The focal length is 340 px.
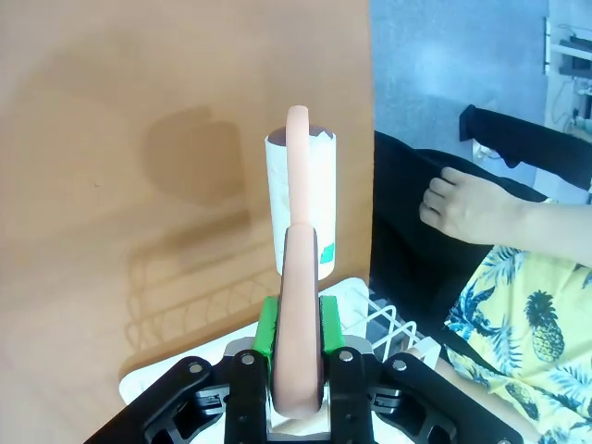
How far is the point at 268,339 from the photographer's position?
0.116 m

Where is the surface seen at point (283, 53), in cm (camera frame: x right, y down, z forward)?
(-0.9, -13.8, 24.2)

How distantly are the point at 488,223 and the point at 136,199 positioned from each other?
16.03 inches

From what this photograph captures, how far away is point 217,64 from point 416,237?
0.444 metres

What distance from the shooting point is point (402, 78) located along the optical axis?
1.343 m

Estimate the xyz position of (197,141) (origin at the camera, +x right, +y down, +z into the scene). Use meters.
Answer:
(-0.074, -0.065, 0.242)

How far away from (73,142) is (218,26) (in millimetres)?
133

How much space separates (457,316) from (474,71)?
5.483ft

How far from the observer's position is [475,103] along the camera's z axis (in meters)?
1.670

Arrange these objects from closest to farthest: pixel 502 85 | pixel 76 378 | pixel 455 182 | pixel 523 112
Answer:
pixel 76 378
pixel 455 182
pixel 502 85
pixel 523 112

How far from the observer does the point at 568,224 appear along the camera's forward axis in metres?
0.321

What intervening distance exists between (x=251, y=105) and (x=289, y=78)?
0.040 m

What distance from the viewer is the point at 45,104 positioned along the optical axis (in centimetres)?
17.1

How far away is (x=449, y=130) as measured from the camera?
163.8 cm

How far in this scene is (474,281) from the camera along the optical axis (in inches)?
18.00

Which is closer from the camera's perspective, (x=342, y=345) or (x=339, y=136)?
(x=342, y=345)

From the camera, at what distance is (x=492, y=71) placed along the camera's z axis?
1645 mm

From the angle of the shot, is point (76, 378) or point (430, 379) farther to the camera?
point (76, 378)

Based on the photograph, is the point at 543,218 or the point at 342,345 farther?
the point at 543,218

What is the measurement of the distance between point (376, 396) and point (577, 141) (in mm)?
1639

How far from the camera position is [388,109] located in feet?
4.538

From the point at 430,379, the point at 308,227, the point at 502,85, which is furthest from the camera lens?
the point at 502,85

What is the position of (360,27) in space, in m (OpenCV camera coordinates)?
(0.059, -0.180, 0.262)
